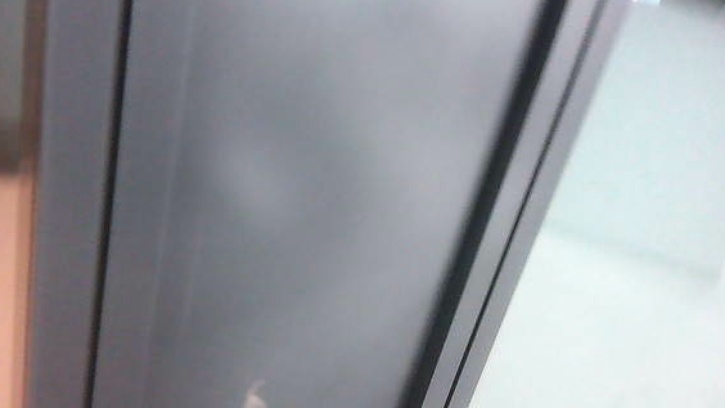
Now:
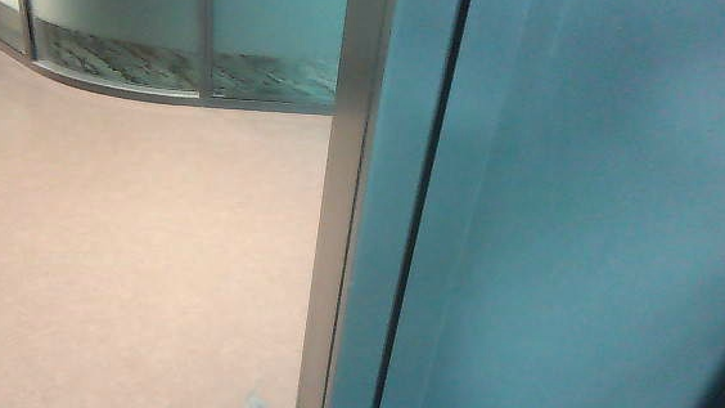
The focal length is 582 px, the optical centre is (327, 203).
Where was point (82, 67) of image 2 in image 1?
out of view
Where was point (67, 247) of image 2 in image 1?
out of view
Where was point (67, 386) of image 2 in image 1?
out of view
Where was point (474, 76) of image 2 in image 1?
[115, 369]
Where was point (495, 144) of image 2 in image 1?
[144, 407]
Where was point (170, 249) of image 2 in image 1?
out of view
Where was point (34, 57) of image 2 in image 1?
out of view
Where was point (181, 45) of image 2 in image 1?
out of view
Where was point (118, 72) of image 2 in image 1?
out of view
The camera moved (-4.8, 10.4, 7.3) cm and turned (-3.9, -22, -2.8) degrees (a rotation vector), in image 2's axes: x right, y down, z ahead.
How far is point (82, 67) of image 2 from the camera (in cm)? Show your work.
Match in image 1: out of view, so can't triangulate
Depth by eye ~ 257.1 cm
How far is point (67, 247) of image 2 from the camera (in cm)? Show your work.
Match in image 1: out of view, so can't triangulate
Depth by eye ~ 157.2 cm
